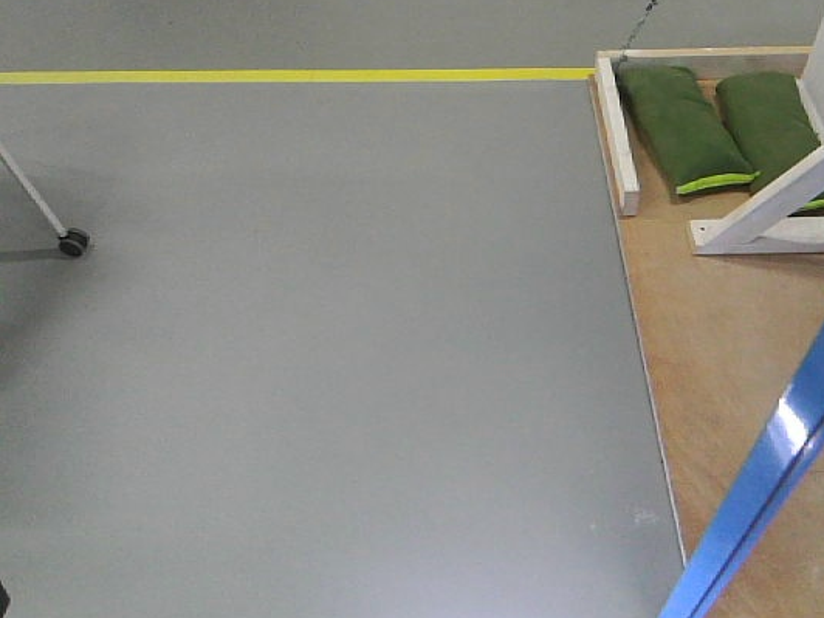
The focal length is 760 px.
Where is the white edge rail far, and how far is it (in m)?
(707, 62), 2.069 m
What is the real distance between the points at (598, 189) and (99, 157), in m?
1.268
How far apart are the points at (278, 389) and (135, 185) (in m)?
0.789
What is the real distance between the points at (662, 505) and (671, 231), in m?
0.635
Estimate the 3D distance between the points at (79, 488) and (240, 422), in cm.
28.7
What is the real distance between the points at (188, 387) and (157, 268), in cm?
34.6
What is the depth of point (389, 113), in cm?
201.4
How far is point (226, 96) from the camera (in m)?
2.108
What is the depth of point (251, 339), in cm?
157.9
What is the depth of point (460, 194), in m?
1.838
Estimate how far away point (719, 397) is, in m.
1.456
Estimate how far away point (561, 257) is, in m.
1.703
